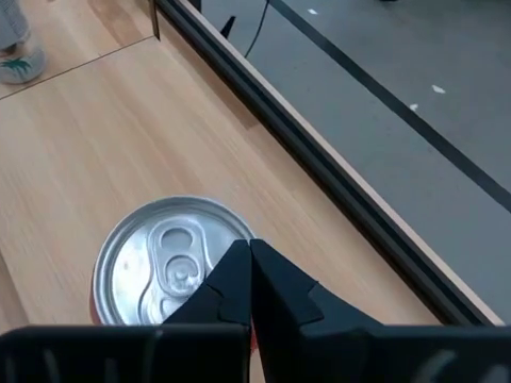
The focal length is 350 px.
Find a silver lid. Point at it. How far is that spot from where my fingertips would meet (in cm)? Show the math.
Where the fingertips would meet: pixel (254, 252), depth ~ 10.9 cm
Silver lid: pixel (166, 245), depth ~ 12.2 cm
Forward = object depth - fingertip depth = 12.2 - 10.9 = 1.3 cm
Right of the fingertips ~ -3.0 cm
Down from the fingertips ~ 0.0 cm
Straight-line distance = sqrt(forward**2 + right**2 + down**2) = sqrt(1.3**2 + (-3.0)**2 + 0.0**2) = 3.3 cm
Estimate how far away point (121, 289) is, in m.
0.114
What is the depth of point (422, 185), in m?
1.321
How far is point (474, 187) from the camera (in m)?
1.325
